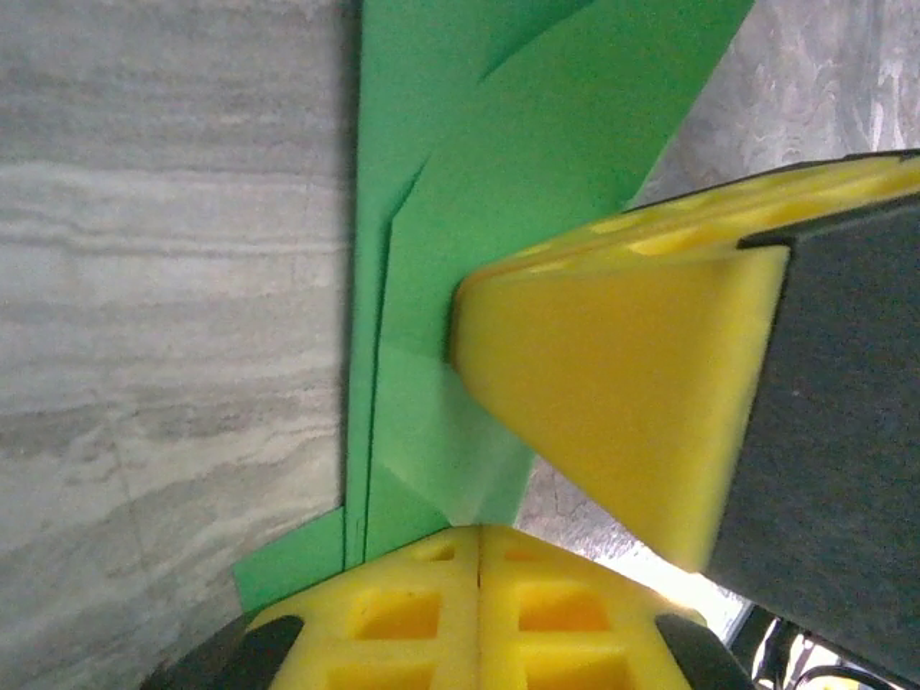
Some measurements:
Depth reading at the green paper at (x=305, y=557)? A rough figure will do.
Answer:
Around 3in.
